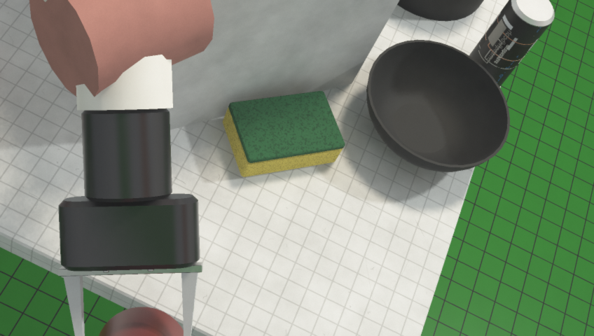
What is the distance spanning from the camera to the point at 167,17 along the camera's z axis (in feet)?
2.276

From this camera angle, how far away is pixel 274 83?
3.282 feet

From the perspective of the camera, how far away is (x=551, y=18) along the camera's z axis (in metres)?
1.041

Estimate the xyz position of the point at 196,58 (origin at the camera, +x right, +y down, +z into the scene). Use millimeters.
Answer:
(-95, -103, 884)

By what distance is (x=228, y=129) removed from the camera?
992mm

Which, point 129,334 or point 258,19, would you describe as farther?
point 258,19

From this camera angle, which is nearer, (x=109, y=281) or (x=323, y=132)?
(x=109, y=281)

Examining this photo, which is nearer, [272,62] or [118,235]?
[118,235]

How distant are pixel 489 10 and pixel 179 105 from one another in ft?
1.558

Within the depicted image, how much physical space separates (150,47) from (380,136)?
383 millimetres

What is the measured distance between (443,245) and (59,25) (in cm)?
49.8

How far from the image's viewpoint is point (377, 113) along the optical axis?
3.470ft

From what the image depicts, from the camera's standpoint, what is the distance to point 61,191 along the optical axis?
914 millimetres

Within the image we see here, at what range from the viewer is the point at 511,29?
3.439 feet

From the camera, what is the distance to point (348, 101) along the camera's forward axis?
3.517ft

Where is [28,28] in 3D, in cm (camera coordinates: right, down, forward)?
(-28.6, -14.9, 99.9)

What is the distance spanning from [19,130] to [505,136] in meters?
0.516
